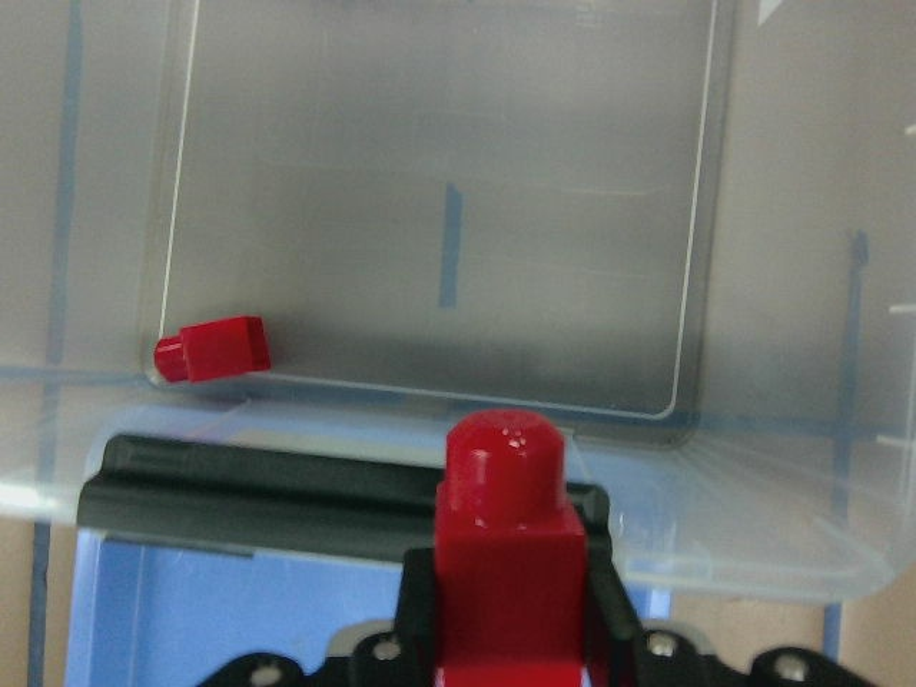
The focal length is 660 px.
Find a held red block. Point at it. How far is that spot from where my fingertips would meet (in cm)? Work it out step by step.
Where the fingertips would meet: pixel (512, 584), depth ≈ 16.0 cm
Held red block: pixel (508, 546), depth ≈ 14.6 cm
Forward = object depth − fingertip depth = 14.6 − 16.0 = -1.4 cm
Right of the fingertips ≈ -0.2 cm
Down from the fingertips ≈ -1.4 cm
Straight-line distance = √(forward² + right² + down²) = √((-1.4)² + (-0.2)² + (-1.4)²) = 2.0 cm
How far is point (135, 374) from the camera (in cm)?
40.0
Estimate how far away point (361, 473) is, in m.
0.228
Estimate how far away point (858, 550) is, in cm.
22.2
